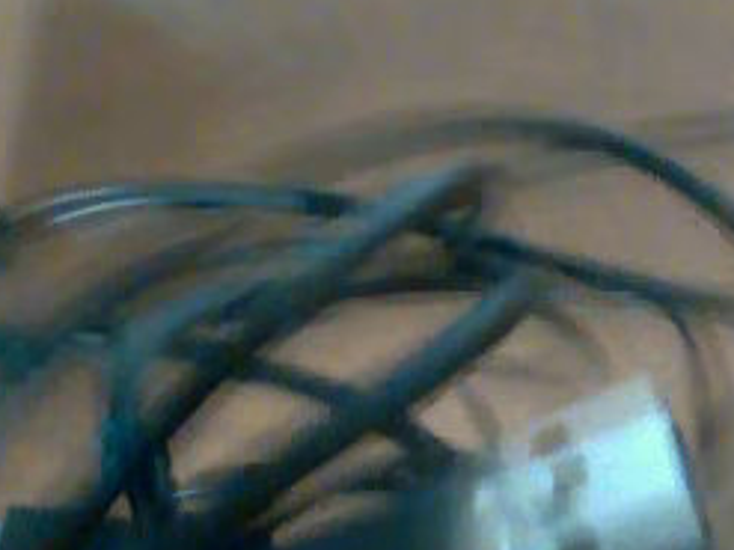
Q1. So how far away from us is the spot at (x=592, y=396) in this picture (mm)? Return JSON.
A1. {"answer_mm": 366}

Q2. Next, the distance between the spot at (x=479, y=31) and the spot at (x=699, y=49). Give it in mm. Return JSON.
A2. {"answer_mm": 121}

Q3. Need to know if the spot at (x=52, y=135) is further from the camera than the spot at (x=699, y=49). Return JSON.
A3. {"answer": true}

